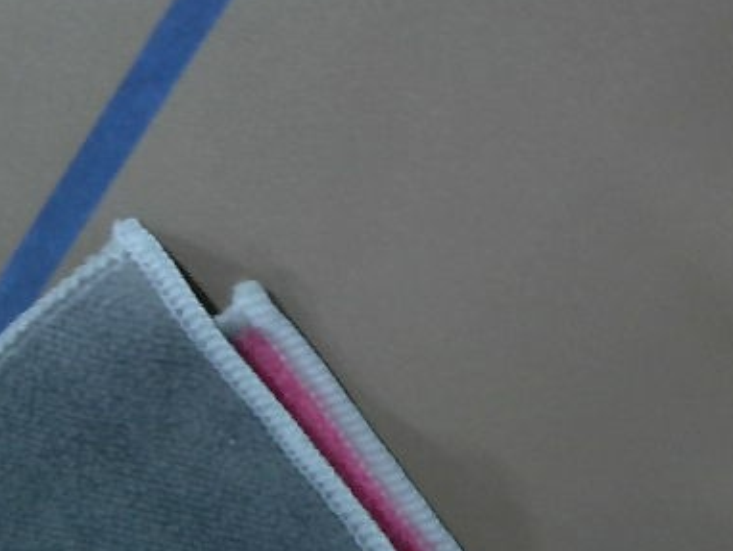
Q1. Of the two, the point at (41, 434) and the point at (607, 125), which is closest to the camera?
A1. The point at (607, 125).

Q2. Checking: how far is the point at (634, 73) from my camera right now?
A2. Roughly 0.169 m.

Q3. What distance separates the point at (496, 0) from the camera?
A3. Roughly 0.171 m.

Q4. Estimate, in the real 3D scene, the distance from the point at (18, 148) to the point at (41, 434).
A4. Roughly 0.063 m.

